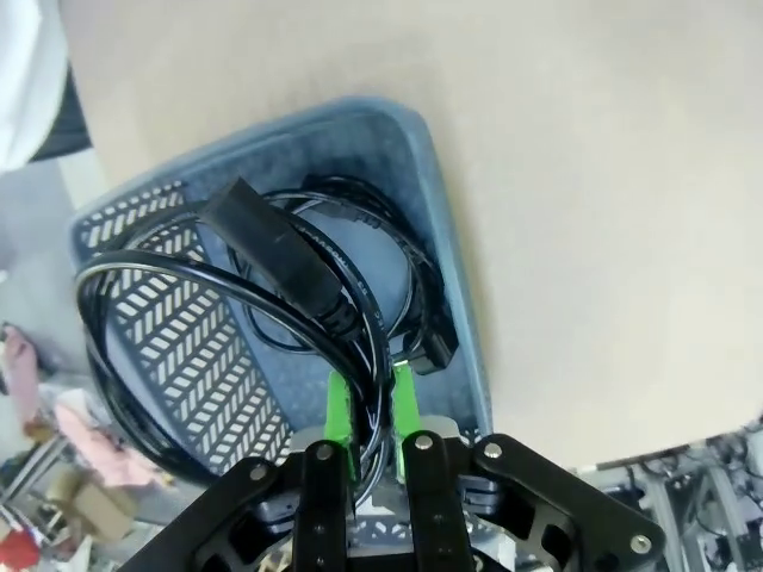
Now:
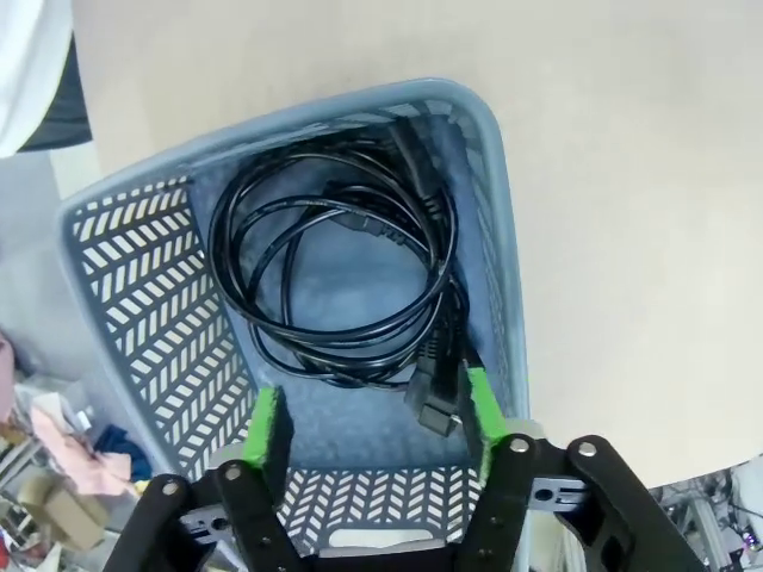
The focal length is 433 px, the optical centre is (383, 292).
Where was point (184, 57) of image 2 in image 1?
[169, 73]
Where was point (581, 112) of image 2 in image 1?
[535, 95]
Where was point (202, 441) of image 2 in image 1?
[209, 417]
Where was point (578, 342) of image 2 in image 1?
[551, 312]
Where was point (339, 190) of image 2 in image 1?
[316, 182]
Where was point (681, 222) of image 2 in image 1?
[644, 193]
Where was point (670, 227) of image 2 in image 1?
[634, 198]
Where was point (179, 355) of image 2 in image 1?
[184, 341]
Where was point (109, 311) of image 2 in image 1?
[118, 306]
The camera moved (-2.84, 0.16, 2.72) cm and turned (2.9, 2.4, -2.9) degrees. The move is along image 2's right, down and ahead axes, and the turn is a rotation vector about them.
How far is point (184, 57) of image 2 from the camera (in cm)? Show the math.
In image 1: (169, 73)
Lens distortion: too large to triangulate
Estimated depth: about 25.7 cm
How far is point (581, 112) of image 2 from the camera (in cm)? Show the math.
In image 1: (535, 95)
Lens distortion: too large to triangulate
Estimated depth: about 23.4 cm
